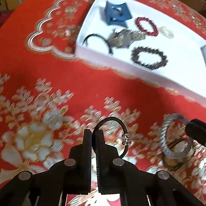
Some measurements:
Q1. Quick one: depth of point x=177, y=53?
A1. 0.299m

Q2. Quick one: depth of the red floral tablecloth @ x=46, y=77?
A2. 0.201m

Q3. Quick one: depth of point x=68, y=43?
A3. 0.232m

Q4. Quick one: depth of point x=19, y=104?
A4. 0.177m

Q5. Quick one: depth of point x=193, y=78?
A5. 0.285m

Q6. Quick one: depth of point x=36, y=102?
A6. 0.185m

